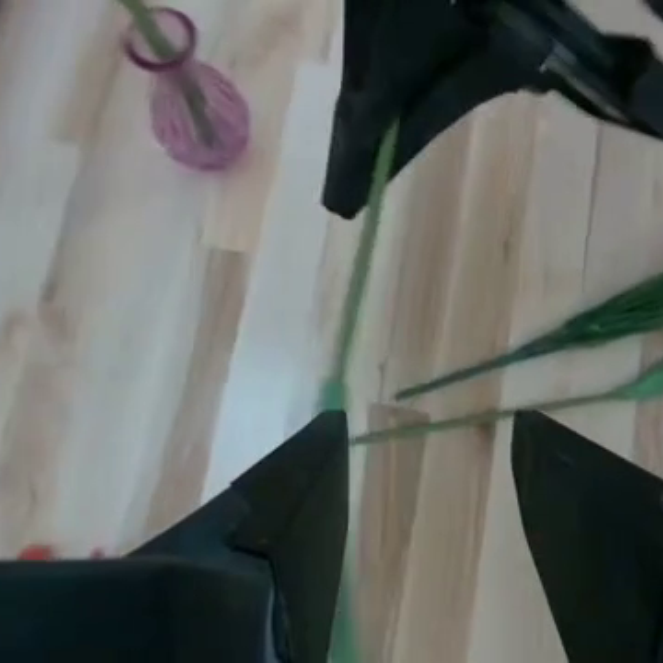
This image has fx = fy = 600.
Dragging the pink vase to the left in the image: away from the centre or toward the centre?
away from the centre
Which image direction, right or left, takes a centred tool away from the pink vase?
right
